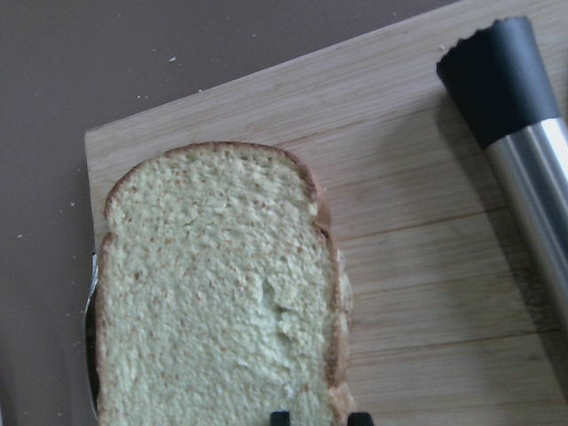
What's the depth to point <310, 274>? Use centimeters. Approximately 15.8 centimeters
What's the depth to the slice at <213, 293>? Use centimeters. Approximately 16.8 centimeters
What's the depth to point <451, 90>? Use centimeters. Approximately 14.8 centimeters
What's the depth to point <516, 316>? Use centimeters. Approximately 14.9 centimeters
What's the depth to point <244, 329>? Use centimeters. Approximately 16.2 centimeters
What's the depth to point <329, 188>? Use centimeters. Approximately 17.8 centimeters
